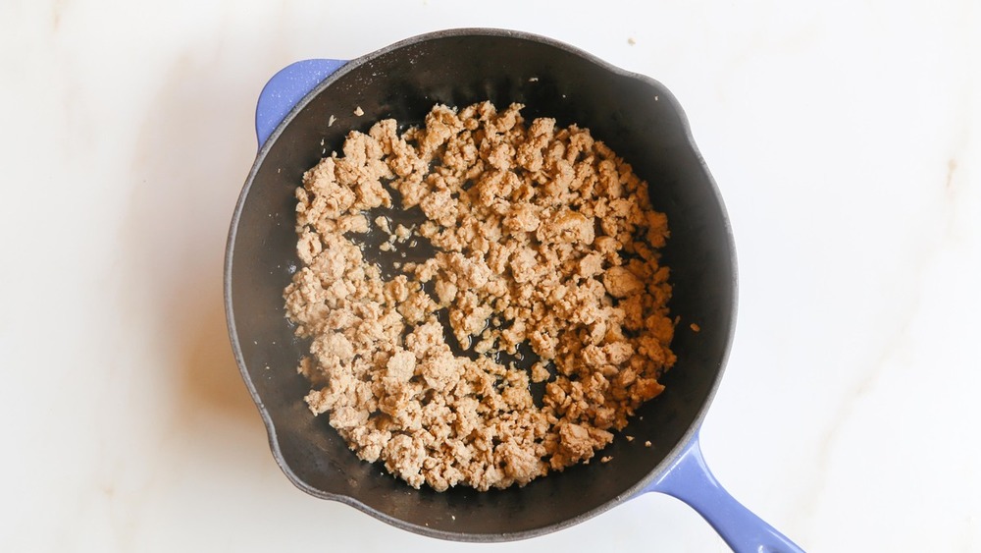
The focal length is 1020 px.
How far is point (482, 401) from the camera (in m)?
0.54
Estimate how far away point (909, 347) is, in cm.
55.1
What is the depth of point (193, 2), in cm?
55.6
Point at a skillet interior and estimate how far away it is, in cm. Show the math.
Pixel: (410, 100)
Edge pixels: (281, 462), (665, 92)
Span in the image = √((665 − 281)² + (462 − 92)²) = 533 px
Actual span ≈ 27.0 cm
Distance = focal length × actual span ÷ span in the image = 1020 × 27.0 ÷ 533 = 51.7 cm
